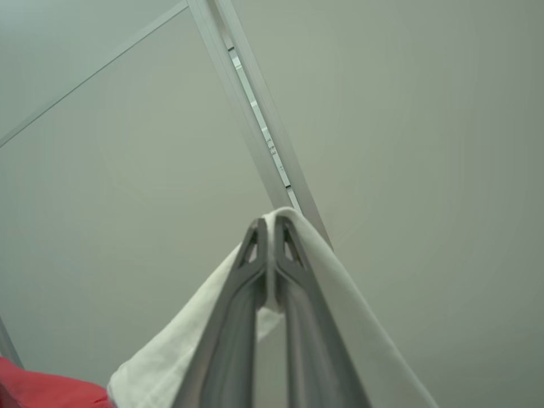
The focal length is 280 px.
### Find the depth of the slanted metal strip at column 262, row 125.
Close to 46.9 cm.

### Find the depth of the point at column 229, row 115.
Close to 47.5 cm.

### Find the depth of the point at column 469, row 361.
Close to 45.6 cm.

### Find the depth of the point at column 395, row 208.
Close to 43.7 cm.

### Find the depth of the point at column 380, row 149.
Close to 42.8 cm.

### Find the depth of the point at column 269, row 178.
Close to 47.1 cm.

